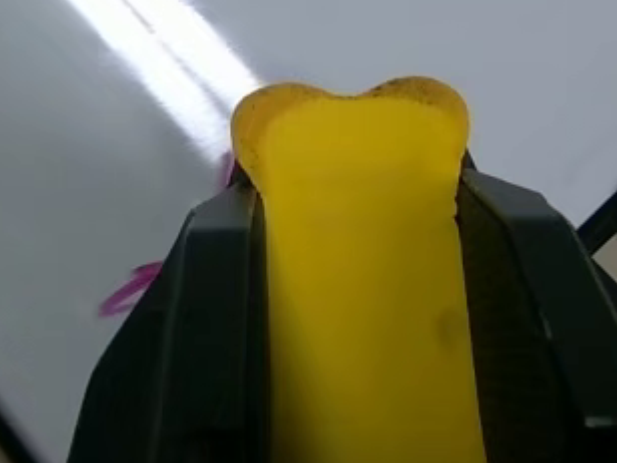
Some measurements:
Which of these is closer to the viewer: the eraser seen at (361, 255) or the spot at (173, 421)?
the spot at (173, 421)
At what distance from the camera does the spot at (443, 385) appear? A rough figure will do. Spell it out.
nine centimetres
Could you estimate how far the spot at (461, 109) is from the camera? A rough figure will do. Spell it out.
ten centimetres
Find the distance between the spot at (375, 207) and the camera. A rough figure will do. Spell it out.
nine centimetres
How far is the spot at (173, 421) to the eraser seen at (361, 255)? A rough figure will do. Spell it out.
three centimetres
